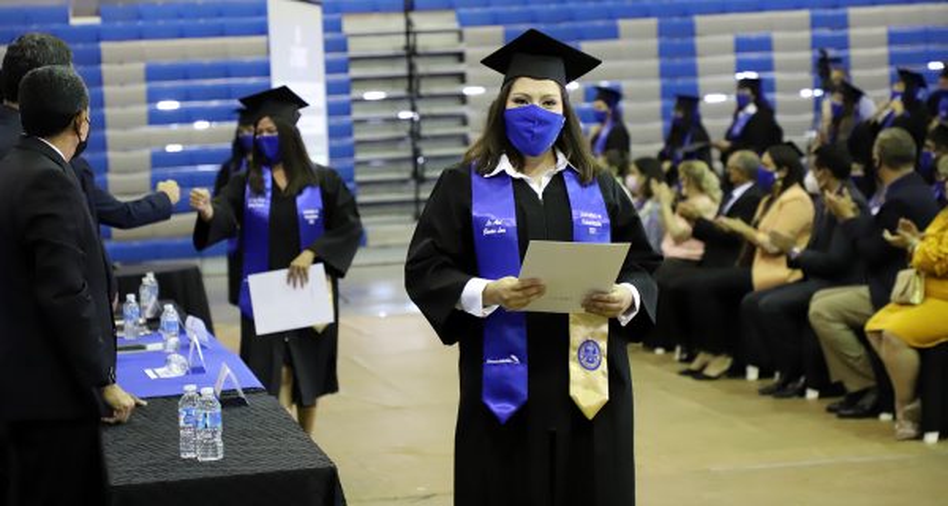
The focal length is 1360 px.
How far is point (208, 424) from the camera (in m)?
3.312
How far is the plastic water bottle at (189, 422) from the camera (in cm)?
335.7
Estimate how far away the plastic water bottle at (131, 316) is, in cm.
557.4
